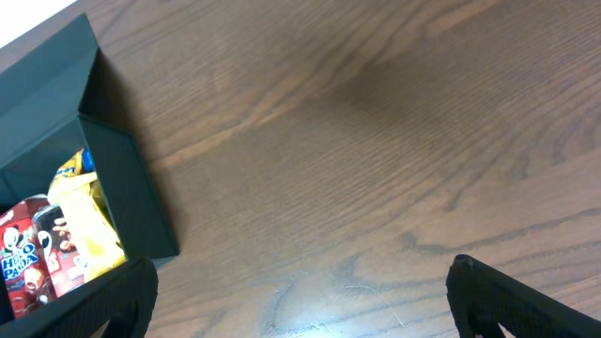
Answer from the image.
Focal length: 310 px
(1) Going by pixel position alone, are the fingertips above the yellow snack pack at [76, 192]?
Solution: No.
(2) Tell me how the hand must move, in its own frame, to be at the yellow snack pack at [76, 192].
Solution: You'd move 236 mm left, 86 mm down and 206 mm forward.
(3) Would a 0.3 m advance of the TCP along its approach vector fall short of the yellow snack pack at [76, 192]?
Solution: No
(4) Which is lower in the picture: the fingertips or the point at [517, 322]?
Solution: The point at [517, 322] is lower in the picture.
